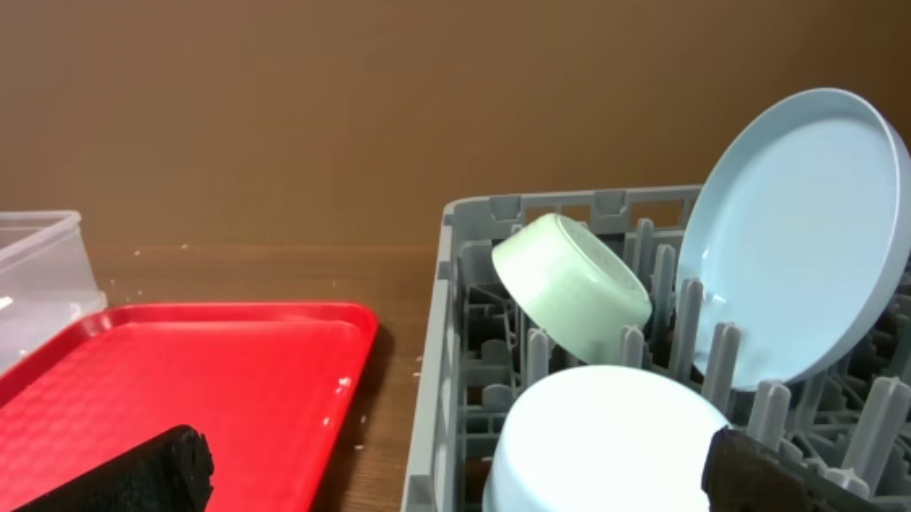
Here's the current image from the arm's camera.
For alignment with the grey rack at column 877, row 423, the direction of travel is right.
The separation between the fingertips and the red tray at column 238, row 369 measures 38.7 cm.
Only counting the approach direction, the grey rack is forward of the fingertip plane by 12.5 cm.
